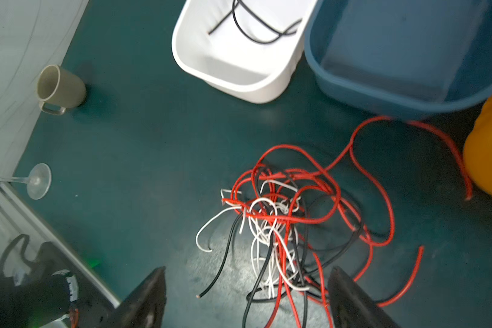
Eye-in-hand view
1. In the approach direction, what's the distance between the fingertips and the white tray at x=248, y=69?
26.2 cm.
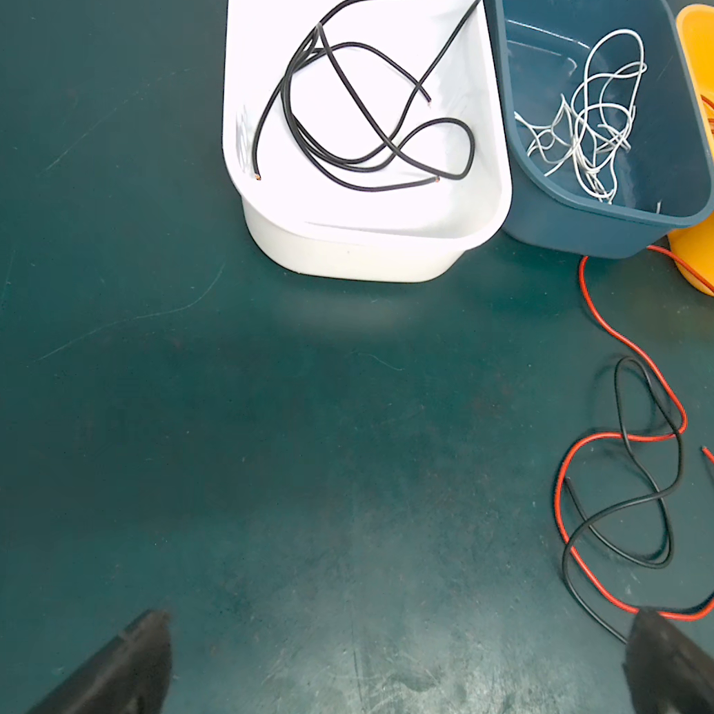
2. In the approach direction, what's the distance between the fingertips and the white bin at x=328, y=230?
18.4 cm.
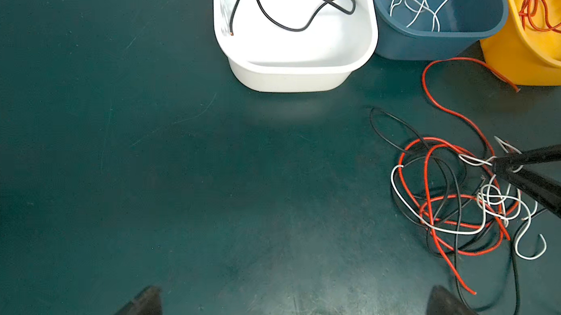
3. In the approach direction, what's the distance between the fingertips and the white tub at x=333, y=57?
28.1 cm.
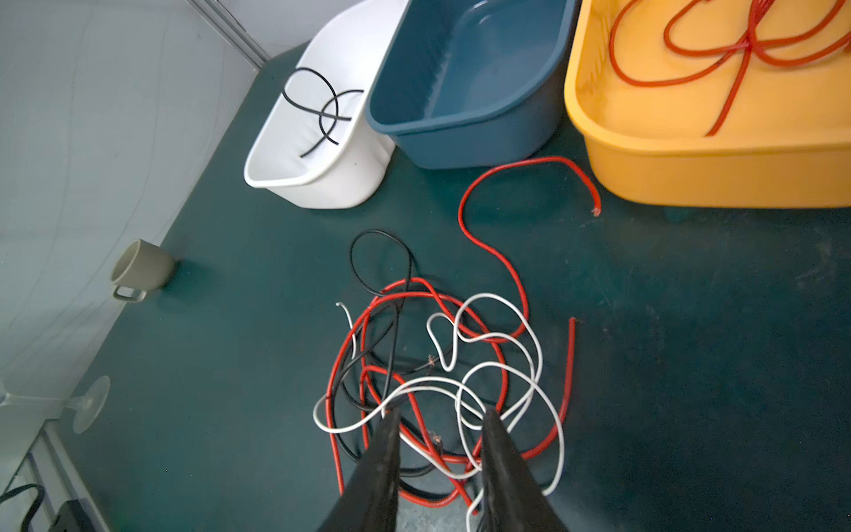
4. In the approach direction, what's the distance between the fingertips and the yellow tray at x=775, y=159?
5.9 cm.
